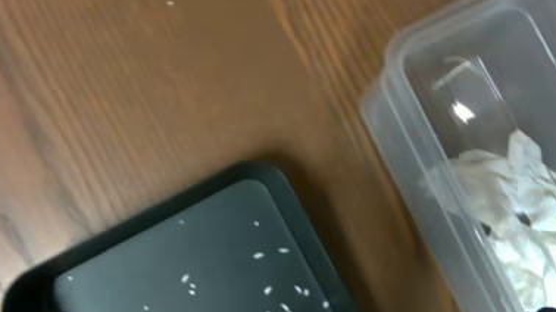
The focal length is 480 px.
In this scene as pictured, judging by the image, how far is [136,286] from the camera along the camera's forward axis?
323 millimetres

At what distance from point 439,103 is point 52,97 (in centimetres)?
28.5

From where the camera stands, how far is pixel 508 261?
330 millimetres

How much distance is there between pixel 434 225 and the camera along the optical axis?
32.6cm

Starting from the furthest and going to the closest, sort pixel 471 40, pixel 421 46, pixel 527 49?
pixel 471 40, pixel 527 49, pixel 421 46

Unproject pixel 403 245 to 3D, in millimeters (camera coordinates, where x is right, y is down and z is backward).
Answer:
(95, 67, -355)

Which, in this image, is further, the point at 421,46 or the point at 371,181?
the point at 371,181

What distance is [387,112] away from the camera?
304 millimetres

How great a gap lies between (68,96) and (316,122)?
177 mm

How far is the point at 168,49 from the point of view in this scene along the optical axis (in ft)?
1.15

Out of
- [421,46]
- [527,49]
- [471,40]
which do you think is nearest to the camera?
[421,46]

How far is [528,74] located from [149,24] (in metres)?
0.28

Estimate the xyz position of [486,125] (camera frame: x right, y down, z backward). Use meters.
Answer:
(0.166, -0.024, -0.374)

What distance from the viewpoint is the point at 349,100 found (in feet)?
1.20

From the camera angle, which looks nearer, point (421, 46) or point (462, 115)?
point (421, 46)

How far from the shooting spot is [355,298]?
344mm

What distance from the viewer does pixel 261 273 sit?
1.098 ft

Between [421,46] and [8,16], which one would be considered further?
[8,16]

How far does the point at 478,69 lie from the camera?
0.38 m

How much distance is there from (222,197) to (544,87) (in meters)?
0.24

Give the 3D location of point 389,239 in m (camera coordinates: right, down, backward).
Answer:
(0.084, 0.062, -0.354)

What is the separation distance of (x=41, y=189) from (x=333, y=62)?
8.89 inches
